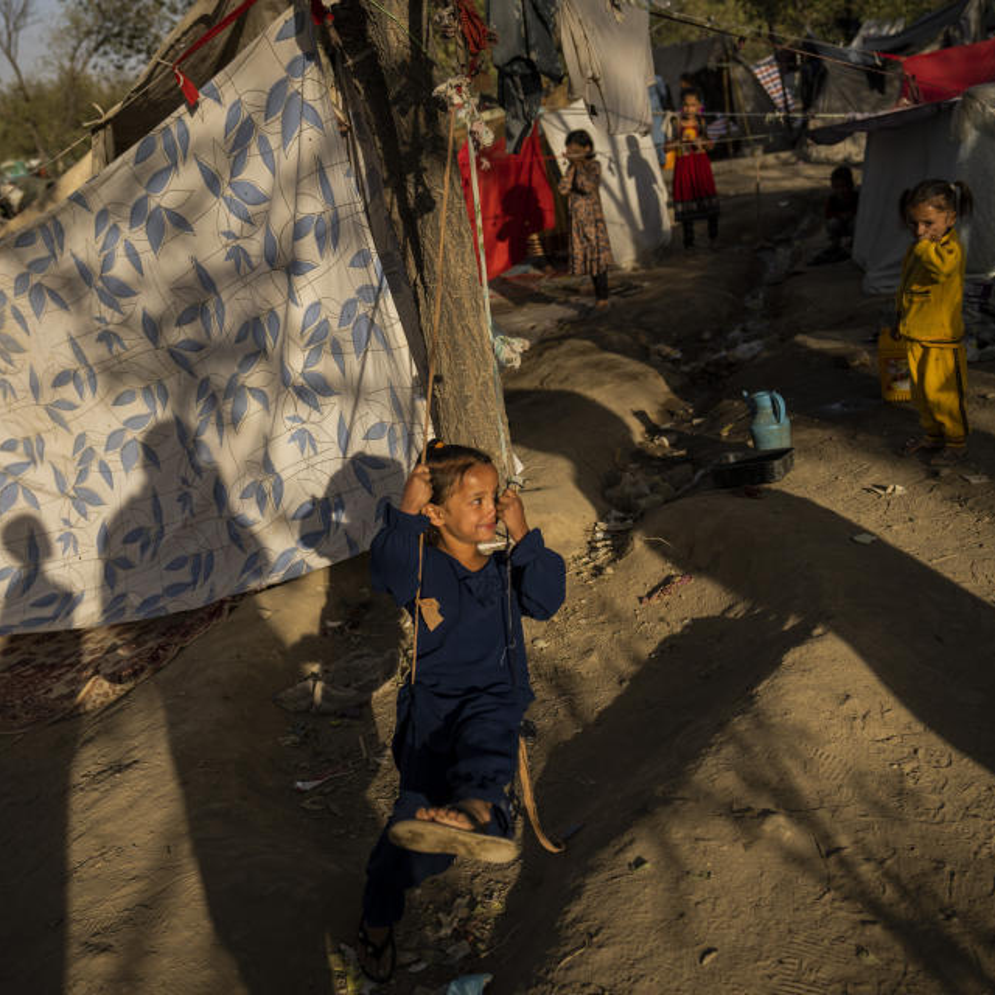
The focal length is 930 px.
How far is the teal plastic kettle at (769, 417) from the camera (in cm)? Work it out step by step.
Opposite edges: (768, 390), (768, 451)
Physical size ≈ 33.9 cm
Size in pixels = 451 − 390 = 61 px
Depth = focal length × physical size / size in pixels = 930 × 33.9 / 61 = 516.8 cm
